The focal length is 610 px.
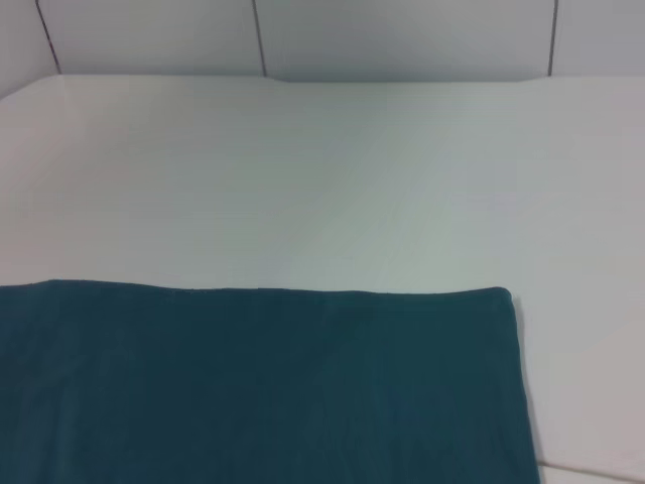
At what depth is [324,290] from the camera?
0.45 meters

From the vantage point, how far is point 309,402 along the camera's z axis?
36.0 centimetres

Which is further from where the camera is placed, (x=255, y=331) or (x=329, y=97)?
(x=329, y=97)

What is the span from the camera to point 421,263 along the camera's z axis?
0.47 meters

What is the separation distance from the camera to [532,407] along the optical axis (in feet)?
1.12

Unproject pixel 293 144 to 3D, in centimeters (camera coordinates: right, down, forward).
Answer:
(-3.9, -11.0, 67.8)

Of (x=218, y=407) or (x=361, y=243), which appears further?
(x=361, y=243)

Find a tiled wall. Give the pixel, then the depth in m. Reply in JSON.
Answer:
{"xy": [303, 34], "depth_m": 0.814}

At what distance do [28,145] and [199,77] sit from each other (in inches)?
10.38

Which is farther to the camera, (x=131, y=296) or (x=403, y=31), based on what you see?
(x=403, y=31)

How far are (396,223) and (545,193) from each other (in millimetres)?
136

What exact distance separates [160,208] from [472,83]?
1.409 feet

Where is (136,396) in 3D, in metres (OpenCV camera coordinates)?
(-0.119, 0.095, 0.379)

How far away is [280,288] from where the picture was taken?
455 millimetres

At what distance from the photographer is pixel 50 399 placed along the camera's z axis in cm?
38.4

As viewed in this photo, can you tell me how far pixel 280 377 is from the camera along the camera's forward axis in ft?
1.24

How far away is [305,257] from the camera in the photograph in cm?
48.9

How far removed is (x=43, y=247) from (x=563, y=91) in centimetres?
58.9
